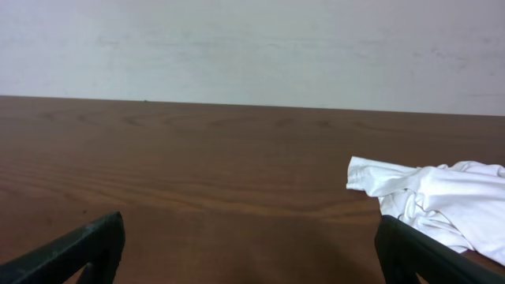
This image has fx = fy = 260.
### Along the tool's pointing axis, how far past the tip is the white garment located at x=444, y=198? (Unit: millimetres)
182 millimetres

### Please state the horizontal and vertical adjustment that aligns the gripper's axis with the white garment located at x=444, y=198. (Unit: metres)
0.236 metres right, then 0.121 metres down

